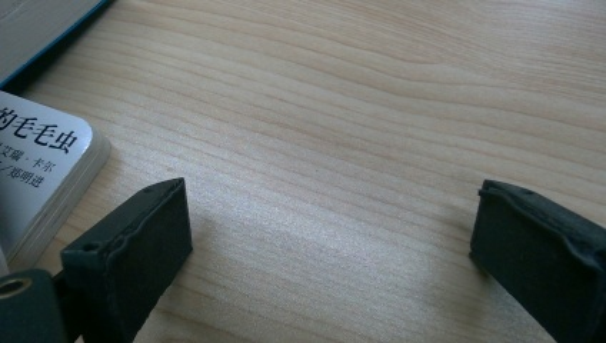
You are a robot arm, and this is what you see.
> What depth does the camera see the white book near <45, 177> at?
3.8 in
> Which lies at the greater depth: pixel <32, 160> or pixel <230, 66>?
pixel <230, 66>
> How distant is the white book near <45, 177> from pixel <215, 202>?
2.1 in
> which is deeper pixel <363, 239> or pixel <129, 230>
pixel <363, 239>
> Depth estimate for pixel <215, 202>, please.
4.1 in
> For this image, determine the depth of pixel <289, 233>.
3.9 in
